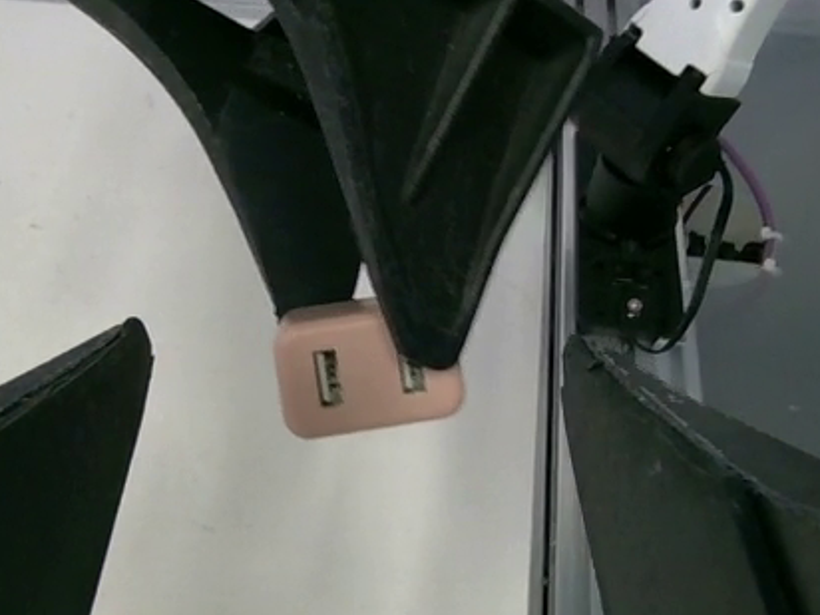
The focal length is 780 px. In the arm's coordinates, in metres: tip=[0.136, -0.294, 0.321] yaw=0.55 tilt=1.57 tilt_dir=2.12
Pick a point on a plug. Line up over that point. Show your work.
Plug: at (345, 381)
Spot straight below the gripper: (360, 411)
Error right in the image: about -0.003 m
Error up in the image: about 0.005 m
Image right, in the arm's axes = (cos(yaw), sin(yaw)) = (cos(0.55), sin(0.55)) = (0.853, 0.523)
Image up, in the arm's axes = (-sin(yaw), cos(yaw)) = (-0.523, 0.853)
Move = error right * image right + error up * image up = -0.003 * (0.853, 0.523) + 0.005 * (-0.523, 0.853) = (-0.005, 0.003) m
Target = tip + move = (0.136, -0.294) + (-0.005, 0.003) = (0.131, -0.291) m
Distance to move = sqrt((-0.005)^2 + 0.003^2) = 0.006 m
Lined up before moving (within 0.02 m)? 0.006 < 0.02, so yes
